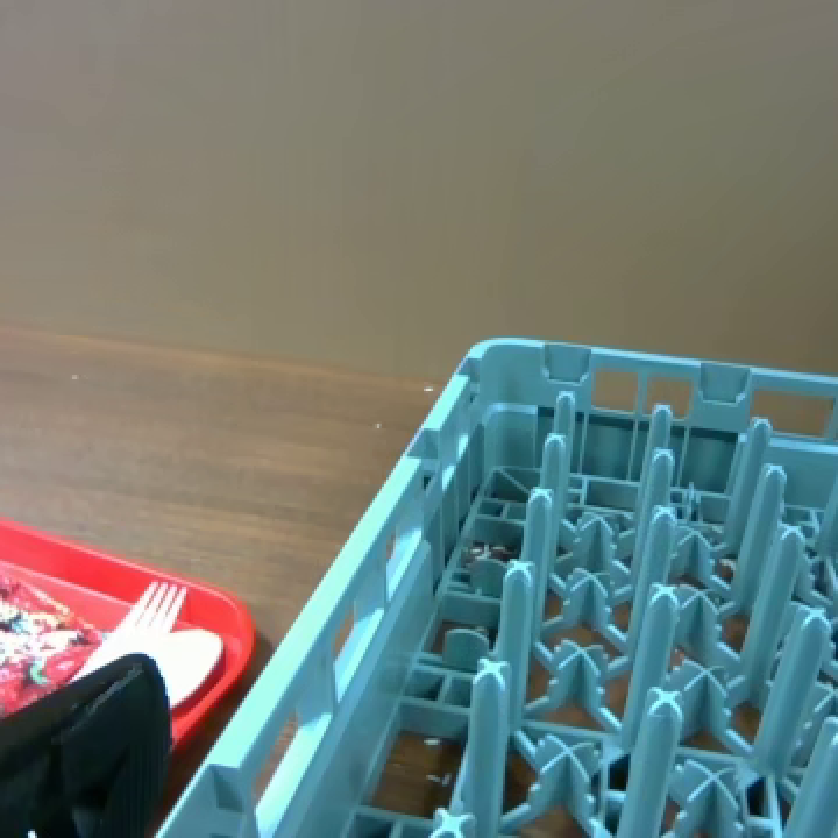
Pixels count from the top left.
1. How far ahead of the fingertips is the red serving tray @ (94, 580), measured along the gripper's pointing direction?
Around 23.5 cm forward.
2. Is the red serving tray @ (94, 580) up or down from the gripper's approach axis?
It's down in the gripper's frame.
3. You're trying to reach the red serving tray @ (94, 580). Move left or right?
Looks like left.
